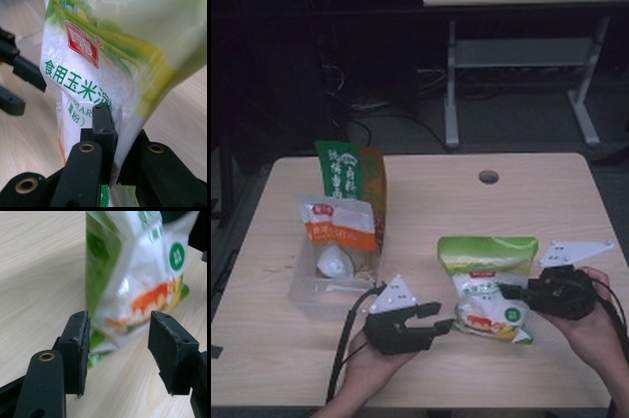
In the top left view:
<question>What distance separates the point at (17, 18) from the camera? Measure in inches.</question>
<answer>14.2 in</answer>
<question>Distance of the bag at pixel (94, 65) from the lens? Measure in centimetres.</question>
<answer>10.8 cm</answer>
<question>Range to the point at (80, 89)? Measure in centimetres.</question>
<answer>11.5 cm</answer>
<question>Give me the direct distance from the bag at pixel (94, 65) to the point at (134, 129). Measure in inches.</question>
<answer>2.0 in</answer>
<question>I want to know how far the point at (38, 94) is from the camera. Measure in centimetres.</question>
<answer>28.7 cm</answer>
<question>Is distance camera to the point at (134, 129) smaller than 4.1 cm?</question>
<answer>no</answer>
